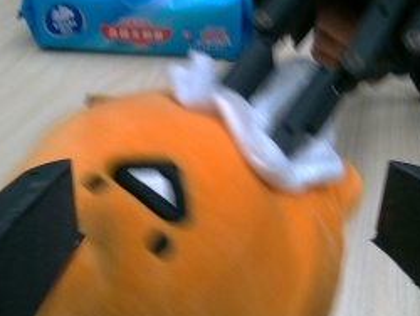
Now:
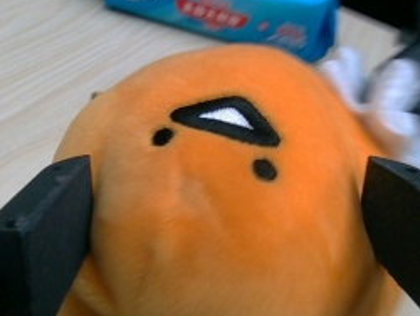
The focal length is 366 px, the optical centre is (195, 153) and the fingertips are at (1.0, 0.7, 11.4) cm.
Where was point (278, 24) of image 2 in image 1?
[199, 29]
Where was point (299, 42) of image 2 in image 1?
[224, 41]
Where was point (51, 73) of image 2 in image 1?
out of view
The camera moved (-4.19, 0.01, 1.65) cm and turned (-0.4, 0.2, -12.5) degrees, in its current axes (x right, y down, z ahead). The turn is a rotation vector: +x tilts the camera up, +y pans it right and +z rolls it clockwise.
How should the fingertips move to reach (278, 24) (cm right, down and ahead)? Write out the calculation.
Match in image 1: (199, 29)
Lens distortion: small
With the camera's turn undone = (199, 29) rotated by (0.4, -0.2, 12.5) degrees = (225, 30)
Shift in x = 225 − 278 = -53 px
Pixels from centre = 225 − 195 = 30 px
Depth = (focal length × move right − pixels from centre × move ahead) ÷ shift = (366 × (-4.19) − 30 × 1.65) ÷ (-53) = (-1533.54 − 49.5) ÷ (-53) = -1583.04 ÷ (-53) = 29.9 cm
Right of the camera = (x − centre x) × depth ÷ focal length = (278 − 195) × 29.9 ÷ 366 = 6.8 cm
Down from the camera = (y − centre y) × depth ÷ focal length = (24 − 153) × 29.9 ÷ 366 = -10.5 cm
Offset = (right, down, depth) − fingertips = (6.8, -10.5, 29.9) − (1.0, 0.7, 11.4) = (5.8, -11.2, 18.5) cm
Between the fingers? no
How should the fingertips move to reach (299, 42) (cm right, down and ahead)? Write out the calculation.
Match in image 1: (224, 41)
Lens distortion: small
With the camera's turn undone = (224, 41) rotated by (0.4, -0.2, 12.5) degrees = (247, 47)
Shift in x = 247 − 299 = -52 px
Pixels from centre = 247 − 195 = 52 px
Depth = (focal length × move right − pixels from centre × move ahead) ÷ shift = (366 × (-4.19) − 52 × 1.65) ÷ (-52) = (-1533.54 − 85.8) ÷ (-52) = -1619.34 ÷ (-52) = 31.1 cm
Right of the camera = (x − centre x) × depth ÷ focal length = (299 − 195) × 31.1 ÷ 366 = 8.8 cm
Down from the camera = (y − centre y) × depth ÷ focal length = (42 − 153) × 31.1 ÷ 366 = -9.4 cm
Offset = (right, down, depth) − fingertips = (8.8, -9.4, 31.1) − (1.0, 0.7, 11.4) = (7.8, -10.1, 19.7) cm
Between the fingers? no
